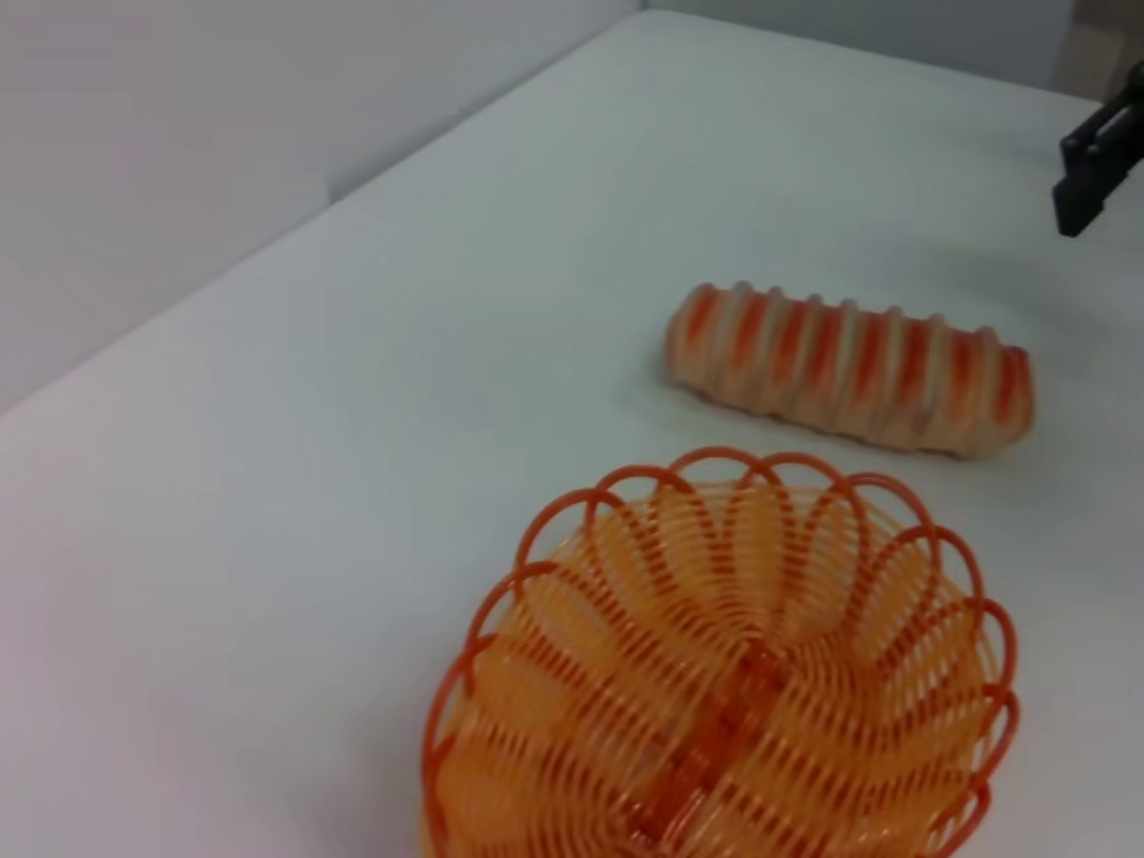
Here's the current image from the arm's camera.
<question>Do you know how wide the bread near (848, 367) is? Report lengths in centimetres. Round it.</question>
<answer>5</answer>
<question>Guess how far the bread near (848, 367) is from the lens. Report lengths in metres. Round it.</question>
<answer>0.40</answer>
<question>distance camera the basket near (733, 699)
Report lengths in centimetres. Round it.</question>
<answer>31</answer>
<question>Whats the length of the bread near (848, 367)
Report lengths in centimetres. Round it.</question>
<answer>14</answer>
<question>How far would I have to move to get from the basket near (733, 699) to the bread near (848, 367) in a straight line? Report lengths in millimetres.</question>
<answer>148</answer>
